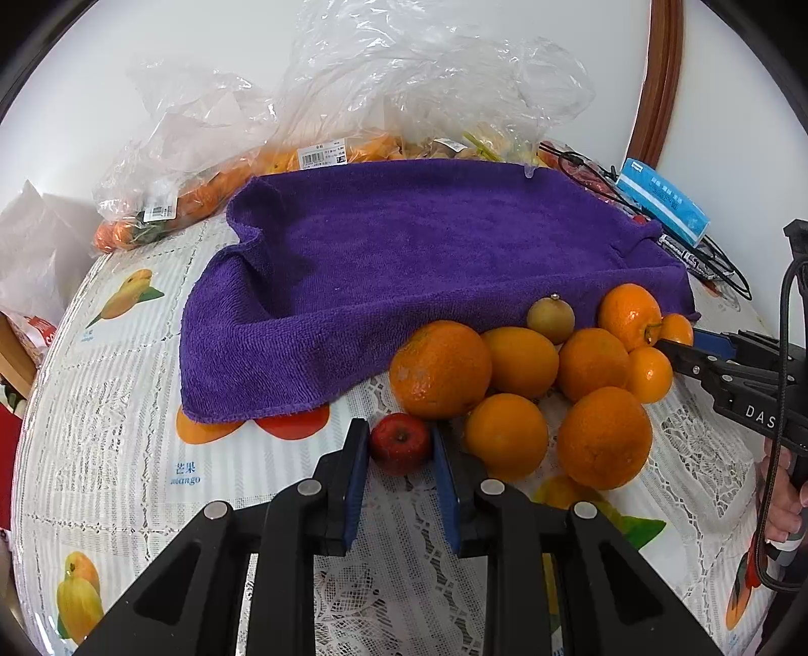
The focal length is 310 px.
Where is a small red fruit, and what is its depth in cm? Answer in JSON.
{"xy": [400, 442], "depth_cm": 10.6}
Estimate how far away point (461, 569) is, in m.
0.09
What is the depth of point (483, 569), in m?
0.09
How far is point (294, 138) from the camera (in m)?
0.27
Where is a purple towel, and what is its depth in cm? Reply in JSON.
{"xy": [430, 253], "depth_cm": 20.9}
